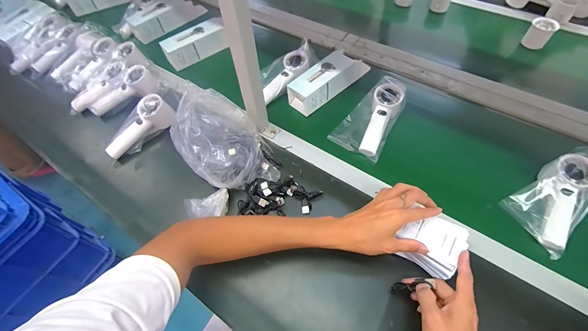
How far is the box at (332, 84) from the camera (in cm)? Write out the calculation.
Edges: (295, 109), (361, 60)
Real span ~ 19.4 cm
Span in pixels = sqrt((361 - 295)**2 + (109 - 60)**2) = 82 px
Focal length ~ 280 px
Depth = focal length * real span / span in pixels = 280 * 19.4 / 82 = 66.2 cm
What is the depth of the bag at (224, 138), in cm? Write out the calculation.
Edges: (185, 92), (250, 183)
Real span ~ 20.8 cm
Span in pixels = sqrt((250 - 185)**2 + (183 - 92)**2) = 112 px
Depth = focal length * real span / span in pixels = 280 * 20.8 / 112 = 52.0 cm
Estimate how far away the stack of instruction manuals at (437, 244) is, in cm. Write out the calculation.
Edges: (396, 233), (457, 265)
Real span ~ 10.6 cm
Span in pixels = sqrt((457 - 396)**2 + (265 - 233)**2) = 69 px
Depth = focal length * real span / span in pixels = 280 * 10.6 / 69 = 43.0 cm
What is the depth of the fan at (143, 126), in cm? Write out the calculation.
Edges: (111, 157), (166, 102)
Real span ~ 16.8 cm
Span in pixels = sqrt((166 - 111)**2 + (157 - 102)**2) = 78 px
Depth = focal length * real span / span in pixels = 280 * 16.8 / 78 = 60.3 cm
